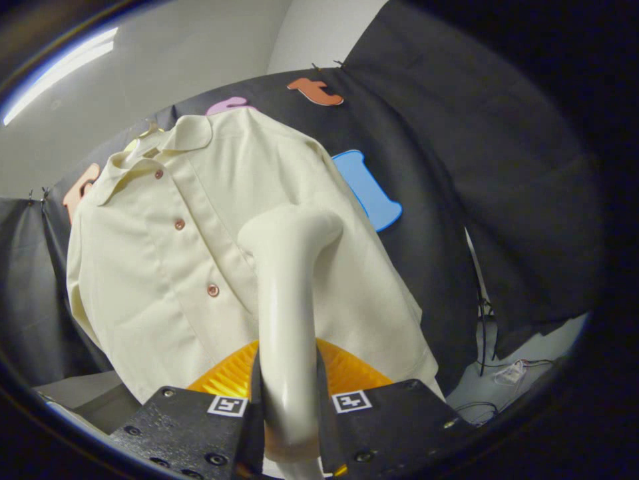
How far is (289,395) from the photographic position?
0.082 m

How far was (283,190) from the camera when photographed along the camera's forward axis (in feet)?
0.831

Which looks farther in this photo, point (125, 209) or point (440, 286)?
point (440, 286)

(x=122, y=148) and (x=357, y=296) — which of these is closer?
(x=357, y=296)

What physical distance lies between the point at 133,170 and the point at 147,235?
129mm

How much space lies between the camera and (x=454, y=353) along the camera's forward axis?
59.9 cm

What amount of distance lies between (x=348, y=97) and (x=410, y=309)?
3.237 ft

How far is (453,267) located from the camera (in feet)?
2.071

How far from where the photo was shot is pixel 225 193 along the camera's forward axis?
0.789 ft

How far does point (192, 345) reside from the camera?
0.588 ft

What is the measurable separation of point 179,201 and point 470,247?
34.36 inches

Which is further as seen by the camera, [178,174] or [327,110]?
[327,110]

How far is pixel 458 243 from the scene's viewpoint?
0.655 m

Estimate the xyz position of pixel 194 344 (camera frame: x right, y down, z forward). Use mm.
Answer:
(-131, 129, 180)

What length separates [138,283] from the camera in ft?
0.604

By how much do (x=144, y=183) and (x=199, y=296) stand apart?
20.1 centimetres

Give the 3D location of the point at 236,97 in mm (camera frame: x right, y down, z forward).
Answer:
(-323, -717, 694)

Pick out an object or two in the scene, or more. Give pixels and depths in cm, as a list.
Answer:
- upright white steamer (285, 320): 11.3 cm
